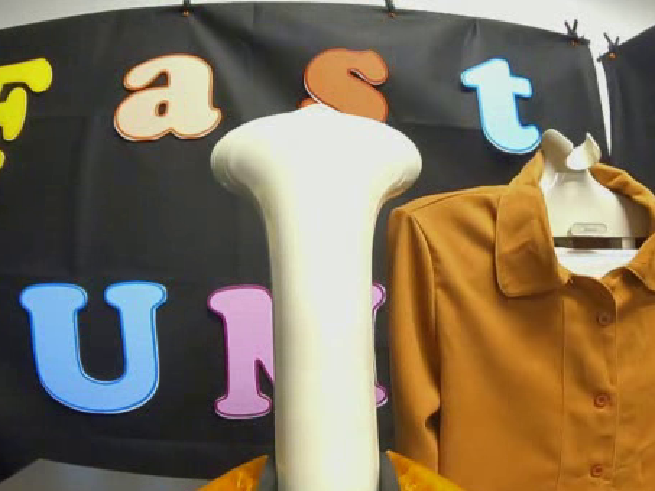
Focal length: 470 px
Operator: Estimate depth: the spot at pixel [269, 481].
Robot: 0.116 m
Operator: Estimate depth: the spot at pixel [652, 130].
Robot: 1.033 m
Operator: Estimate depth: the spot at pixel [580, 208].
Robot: 0.458 m
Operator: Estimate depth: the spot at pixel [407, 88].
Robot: 1.090 m
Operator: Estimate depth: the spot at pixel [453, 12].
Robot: 1.166 m
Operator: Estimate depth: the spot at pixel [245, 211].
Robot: 0.974 m
